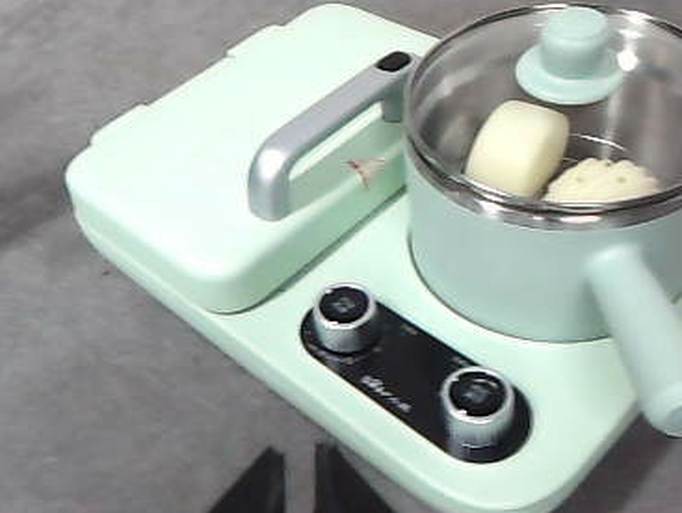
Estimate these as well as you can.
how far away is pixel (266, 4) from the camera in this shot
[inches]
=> 31.9 inches
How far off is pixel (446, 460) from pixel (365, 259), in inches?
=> 5.4 inches
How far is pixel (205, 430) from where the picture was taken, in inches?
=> 18.6 inches
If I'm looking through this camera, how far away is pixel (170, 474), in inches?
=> 17.9 inches
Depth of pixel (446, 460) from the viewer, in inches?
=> 15.2 inches
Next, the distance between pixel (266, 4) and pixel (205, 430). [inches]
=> 18.9 inches
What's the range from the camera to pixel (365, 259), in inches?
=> 19.0 inches
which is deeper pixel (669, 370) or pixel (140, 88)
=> Pixel (140, 88)
